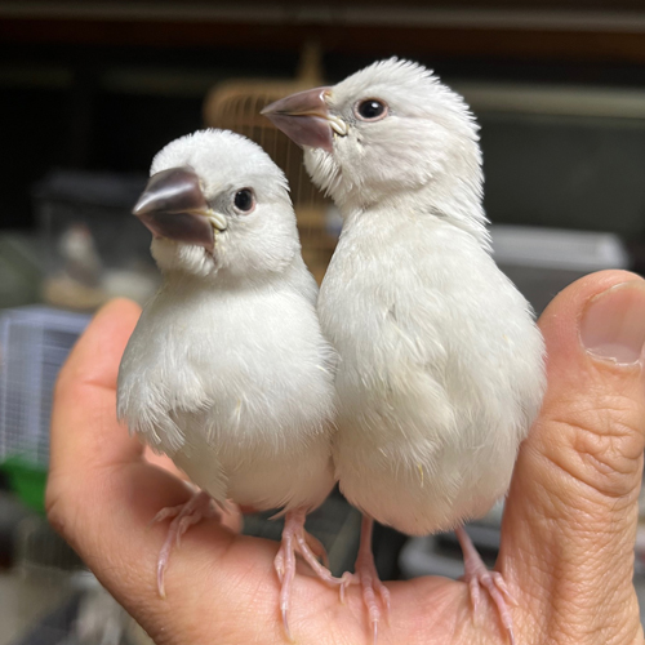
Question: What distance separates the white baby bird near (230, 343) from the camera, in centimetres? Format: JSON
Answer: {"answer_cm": 17.2}

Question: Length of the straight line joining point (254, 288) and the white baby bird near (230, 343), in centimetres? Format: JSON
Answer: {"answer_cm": 1.3}

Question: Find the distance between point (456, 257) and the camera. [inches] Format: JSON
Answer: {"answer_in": 6.7}

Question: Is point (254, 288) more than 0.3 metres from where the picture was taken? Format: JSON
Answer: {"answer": false}

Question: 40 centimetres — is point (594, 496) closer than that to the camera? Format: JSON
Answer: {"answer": true}

